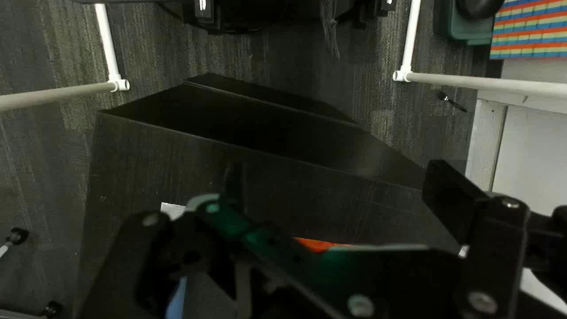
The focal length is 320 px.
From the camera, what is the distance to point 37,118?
1223mm

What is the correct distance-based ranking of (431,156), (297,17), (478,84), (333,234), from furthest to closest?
(431,156) → (297,17) → (478,84) → (333,234)

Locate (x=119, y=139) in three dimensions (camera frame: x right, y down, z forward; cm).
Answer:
(-18.6, -2.4, 36.5)

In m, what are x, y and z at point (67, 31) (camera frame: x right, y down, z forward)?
(-0.771, -0.457, 1.149)

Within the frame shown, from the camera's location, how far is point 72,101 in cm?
121.5

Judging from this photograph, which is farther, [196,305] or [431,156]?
[431,156]

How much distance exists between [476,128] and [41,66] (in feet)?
5.476

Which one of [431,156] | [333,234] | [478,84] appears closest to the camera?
[333,234]

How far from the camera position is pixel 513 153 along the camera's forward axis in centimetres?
126.7

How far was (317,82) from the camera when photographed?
1.240 meters

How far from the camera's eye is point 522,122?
1.216m

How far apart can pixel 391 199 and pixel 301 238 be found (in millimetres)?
123

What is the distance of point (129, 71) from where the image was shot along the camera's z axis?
3.922 ft

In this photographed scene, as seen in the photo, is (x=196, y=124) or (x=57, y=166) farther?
(x=57, y=166)

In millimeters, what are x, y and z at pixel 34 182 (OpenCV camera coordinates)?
(-989, 86, 1284)

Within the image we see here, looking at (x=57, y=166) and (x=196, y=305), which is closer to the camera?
(x=196, y=305)

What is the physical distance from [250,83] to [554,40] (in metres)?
0.948

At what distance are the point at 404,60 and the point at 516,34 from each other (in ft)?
1.142

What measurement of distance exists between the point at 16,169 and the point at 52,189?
0.149 m

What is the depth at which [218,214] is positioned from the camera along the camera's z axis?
108mm

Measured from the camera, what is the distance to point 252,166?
0.384 m

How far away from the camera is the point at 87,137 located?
1.246m

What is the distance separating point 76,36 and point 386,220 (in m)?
1.253
